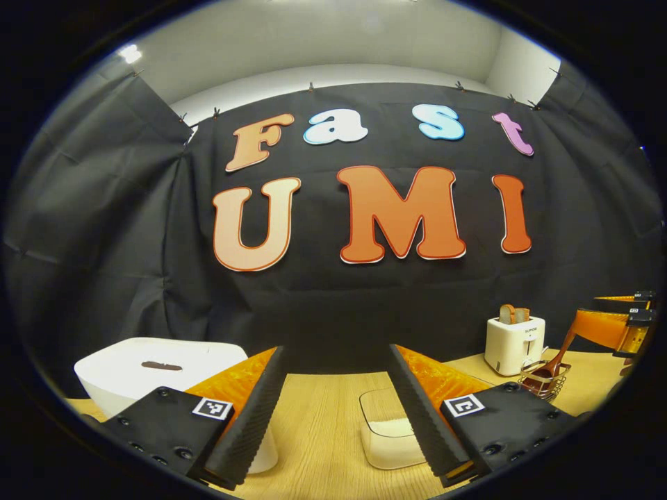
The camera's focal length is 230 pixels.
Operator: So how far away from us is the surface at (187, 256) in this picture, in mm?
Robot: Maybe 735 mm.
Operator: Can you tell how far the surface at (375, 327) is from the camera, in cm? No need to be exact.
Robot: Close to 58 cm.
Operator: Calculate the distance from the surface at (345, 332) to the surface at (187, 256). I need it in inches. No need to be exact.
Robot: My estimate is 26 in.
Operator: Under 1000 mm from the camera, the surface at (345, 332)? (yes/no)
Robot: Yes.
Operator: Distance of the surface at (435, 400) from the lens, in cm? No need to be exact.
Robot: About 7 cm.
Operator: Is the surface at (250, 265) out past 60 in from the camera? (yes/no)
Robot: No.
